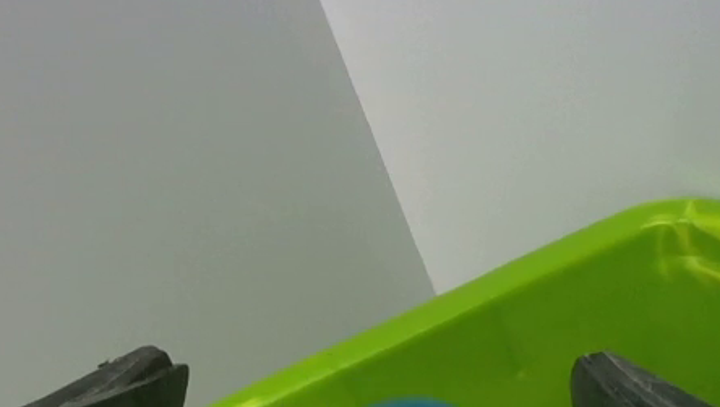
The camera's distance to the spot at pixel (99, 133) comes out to 371mm.
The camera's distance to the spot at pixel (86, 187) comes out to 372mm.
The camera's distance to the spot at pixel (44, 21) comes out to 345mm.
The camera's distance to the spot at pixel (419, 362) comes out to 308mm.
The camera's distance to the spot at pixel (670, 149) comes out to 290mm.
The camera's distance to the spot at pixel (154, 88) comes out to 382mm.
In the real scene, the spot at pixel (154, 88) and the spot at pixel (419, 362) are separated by 201mm, point to point.
